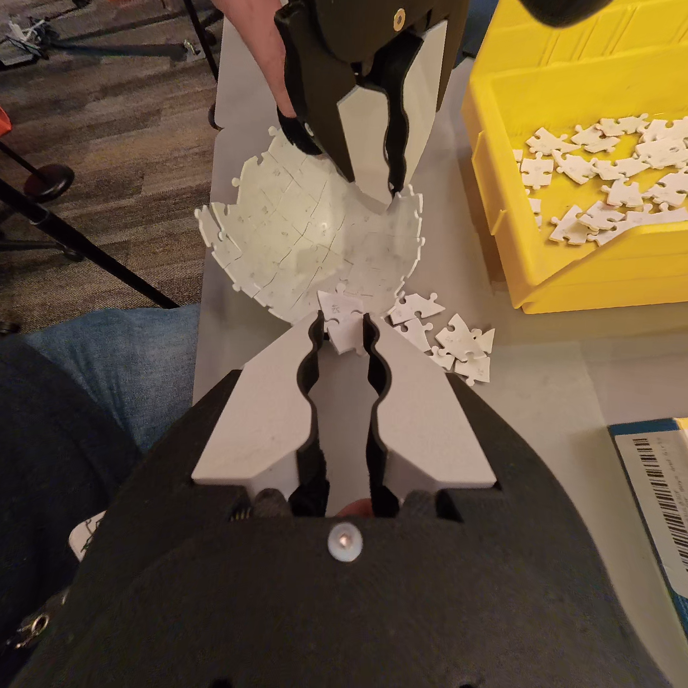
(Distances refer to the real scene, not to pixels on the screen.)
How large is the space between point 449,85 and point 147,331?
41.6 centimetres

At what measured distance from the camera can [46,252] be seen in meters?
1.306

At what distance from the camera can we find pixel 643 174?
0.784 ft

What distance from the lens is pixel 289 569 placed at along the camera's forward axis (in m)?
0.046

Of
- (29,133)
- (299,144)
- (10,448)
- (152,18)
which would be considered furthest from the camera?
(152,18)

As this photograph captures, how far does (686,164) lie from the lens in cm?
22.9

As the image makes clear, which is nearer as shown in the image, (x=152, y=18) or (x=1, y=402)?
(x=1, y=402)

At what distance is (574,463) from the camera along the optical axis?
17.7 cm

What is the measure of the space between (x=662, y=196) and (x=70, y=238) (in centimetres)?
78.2

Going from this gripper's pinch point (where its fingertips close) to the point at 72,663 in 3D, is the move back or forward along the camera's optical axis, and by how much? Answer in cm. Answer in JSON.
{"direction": "back", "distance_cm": 11.5}

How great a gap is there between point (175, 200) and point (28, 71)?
1.890 metres

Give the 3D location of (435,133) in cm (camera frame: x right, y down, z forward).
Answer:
(9.3, -21.2, 29.2)

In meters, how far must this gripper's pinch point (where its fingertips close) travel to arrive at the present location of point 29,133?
2.659

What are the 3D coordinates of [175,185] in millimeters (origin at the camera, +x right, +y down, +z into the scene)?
(-788, -741, 1350)

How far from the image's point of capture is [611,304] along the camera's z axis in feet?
0.636

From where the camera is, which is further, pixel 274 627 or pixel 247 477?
pixel 247 477

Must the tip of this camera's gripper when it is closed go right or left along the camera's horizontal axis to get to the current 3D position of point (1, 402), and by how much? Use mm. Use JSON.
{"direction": "left", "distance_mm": 240}

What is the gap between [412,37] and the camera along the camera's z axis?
130mm

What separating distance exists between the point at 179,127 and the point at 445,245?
1.880 metres

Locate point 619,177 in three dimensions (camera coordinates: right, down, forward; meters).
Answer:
(0.225, -0.135, 0.235)

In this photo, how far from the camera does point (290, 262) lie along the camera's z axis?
0.737ft

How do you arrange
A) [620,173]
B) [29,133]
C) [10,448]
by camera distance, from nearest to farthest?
[10,448] < [620,173] < [29,133]

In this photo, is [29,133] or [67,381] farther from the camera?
[29,133]

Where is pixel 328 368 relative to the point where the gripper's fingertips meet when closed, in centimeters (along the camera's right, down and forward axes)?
(-1.3, 3.4, 6.7)

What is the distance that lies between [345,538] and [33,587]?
214 mm

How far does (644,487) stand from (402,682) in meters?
0.202

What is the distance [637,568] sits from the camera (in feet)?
0.512
